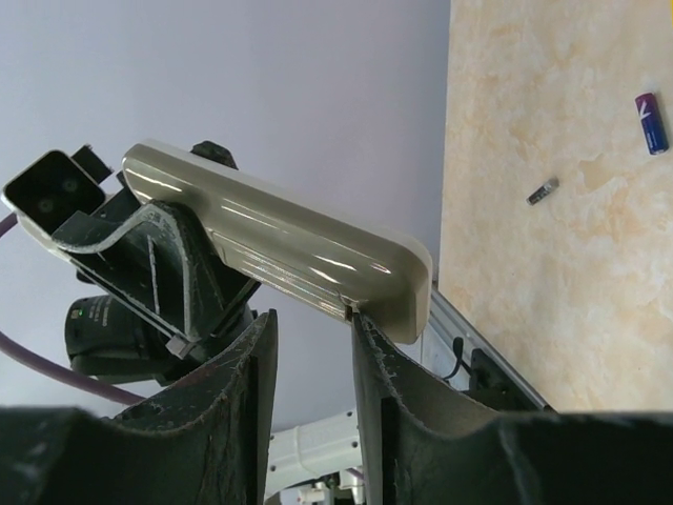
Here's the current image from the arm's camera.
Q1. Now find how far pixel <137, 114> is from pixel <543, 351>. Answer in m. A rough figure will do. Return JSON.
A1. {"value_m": 0.62}

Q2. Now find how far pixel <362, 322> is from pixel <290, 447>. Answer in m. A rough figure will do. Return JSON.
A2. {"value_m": 0.44}

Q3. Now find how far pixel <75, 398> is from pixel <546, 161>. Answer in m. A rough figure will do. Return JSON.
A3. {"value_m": 0.81}

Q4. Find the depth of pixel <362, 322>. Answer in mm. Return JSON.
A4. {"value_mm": 130}

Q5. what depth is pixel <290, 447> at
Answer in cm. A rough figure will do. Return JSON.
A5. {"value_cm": 52}

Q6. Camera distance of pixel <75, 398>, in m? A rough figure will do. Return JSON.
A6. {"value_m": 0.77}

